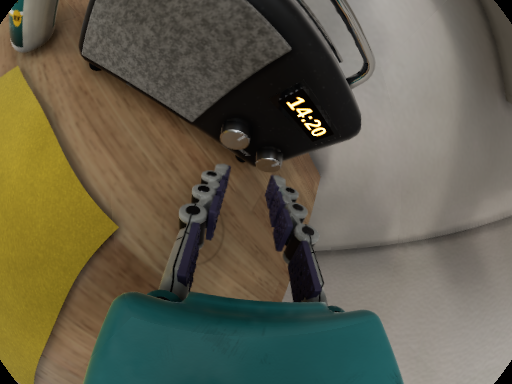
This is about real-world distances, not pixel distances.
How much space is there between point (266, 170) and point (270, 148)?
2.5 cm

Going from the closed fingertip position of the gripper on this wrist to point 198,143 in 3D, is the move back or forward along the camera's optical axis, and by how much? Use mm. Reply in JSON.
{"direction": "forward", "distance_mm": 42}

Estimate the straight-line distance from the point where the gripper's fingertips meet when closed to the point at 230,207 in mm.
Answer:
67

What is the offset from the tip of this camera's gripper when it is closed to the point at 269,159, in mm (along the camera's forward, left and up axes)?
(23, -19, 30)

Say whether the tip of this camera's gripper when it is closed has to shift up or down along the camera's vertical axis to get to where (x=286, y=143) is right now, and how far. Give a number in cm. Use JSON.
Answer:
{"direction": "up", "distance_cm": 4.6}

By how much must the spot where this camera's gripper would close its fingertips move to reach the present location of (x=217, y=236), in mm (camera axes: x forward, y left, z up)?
(38, 34, -48)

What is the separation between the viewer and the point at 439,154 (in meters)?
0.26

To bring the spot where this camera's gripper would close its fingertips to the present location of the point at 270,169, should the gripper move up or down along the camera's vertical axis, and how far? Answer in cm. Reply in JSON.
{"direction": "up", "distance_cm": 2.2}

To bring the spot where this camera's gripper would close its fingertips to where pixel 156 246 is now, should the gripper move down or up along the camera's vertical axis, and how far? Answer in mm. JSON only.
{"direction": "down", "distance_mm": 47}

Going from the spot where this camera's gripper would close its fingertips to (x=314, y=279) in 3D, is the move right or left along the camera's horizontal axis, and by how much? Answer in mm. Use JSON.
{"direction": "right", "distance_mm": 31}

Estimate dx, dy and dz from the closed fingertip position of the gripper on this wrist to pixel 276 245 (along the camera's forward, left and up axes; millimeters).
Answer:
(-38, -19, -34)

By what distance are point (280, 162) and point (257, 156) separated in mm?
23

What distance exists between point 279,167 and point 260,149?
0.086ft

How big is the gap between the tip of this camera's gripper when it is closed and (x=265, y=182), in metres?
0.12

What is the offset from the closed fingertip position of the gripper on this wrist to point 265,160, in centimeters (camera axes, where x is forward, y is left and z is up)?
(2.5, -1.5, 2.9)

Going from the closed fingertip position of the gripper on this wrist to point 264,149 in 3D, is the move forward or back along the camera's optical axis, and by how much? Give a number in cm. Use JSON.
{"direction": "forward", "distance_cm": 2.7}

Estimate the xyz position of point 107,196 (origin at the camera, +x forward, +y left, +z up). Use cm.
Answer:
(11.2, 11.7, -0.4)

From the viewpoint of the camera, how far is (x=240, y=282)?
19.6 centimetres

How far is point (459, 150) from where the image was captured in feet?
0.72

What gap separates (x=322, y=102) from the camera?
12.0cm
